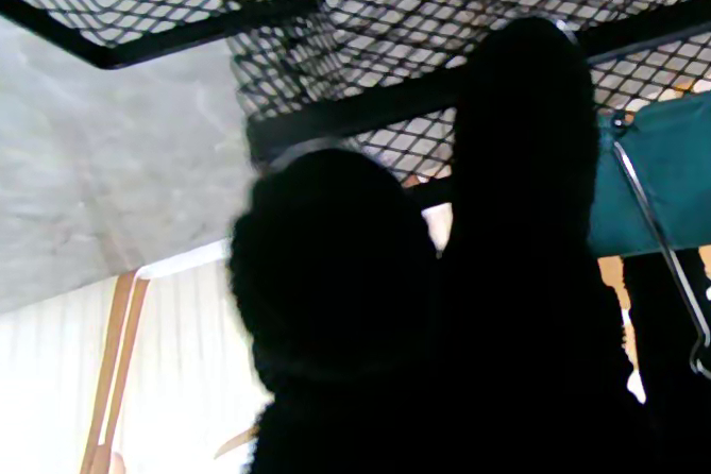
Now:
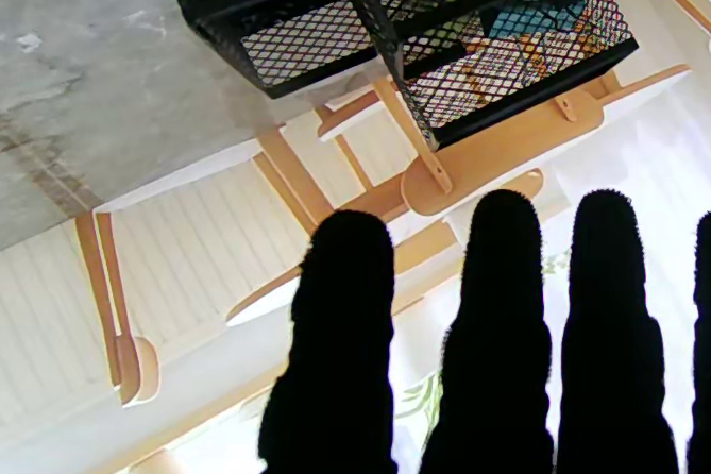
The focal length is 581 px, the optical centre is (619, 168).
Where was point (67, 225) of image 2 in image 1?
[107, 285]
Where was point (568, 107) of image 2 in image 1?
out of view
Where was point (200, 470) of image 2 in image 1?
out of view
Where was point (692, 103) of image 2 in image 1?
out of view
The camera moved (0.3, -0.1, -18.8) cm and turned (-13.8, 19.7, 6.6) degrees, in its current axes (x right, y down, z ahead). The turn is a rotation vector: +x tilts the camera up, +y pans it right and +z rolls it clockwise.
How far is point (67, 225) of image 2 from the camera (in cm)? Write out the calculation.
Same point in image 1: (107, 285)
Lens distortion: too large to triangulate
Depth ≈ 42.4 cm
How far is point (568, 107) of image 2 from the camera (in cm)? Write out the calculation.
Same point in image 1: out of view, so can't triangulate
Depth ≈ 49.6 cm
